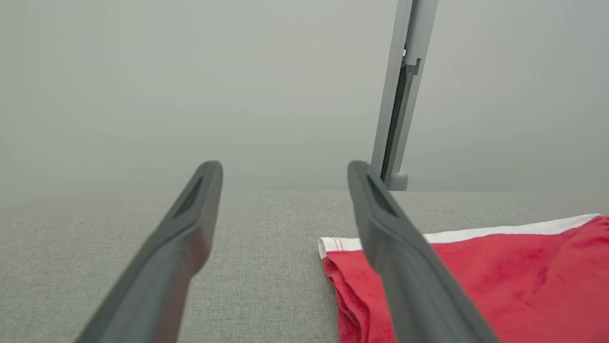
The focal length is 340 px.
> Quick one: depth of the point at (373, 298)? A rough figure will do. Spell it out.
twenty-four centimetres
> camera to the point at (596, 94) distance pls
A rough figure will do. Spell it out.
seventy-six centimetres
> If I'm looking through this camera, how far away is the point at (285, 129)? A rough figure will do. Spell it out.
seventy-one centimetres
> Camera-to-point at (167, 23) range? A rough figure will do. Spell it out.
fifty-nine centimetres
